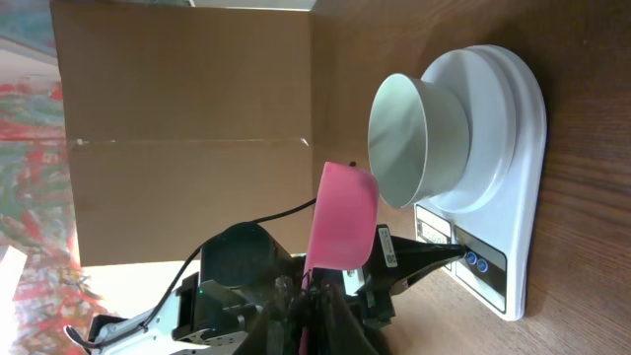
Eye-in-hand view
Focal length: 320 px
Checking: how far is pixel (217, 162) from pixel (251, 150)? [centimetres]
About 11.9 cm
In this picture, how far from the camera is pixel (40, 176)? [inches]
About 79.5 in
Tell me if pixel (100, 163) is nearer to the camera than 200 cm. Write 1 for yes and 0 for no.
1
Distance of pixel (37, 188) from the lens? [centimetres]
About 202.5 cm
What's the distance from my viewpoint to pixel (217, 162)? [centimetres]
About 105.1 cm
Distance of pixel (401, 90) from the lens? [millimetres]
About 307 mm
